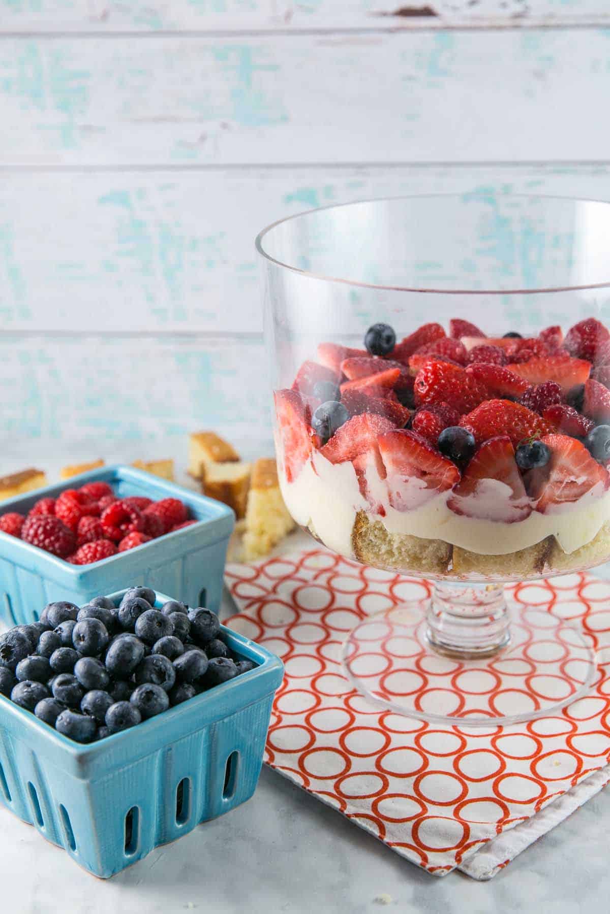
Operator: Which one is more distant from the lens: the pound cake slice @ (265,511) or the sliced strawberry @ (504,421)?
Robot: the pound cake slice
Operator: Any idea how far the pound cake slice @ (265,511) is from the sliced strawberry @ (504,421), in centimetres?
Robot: 26.5 centimetres
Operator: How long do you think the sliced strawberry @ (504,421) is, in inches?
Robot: 1.5 inches
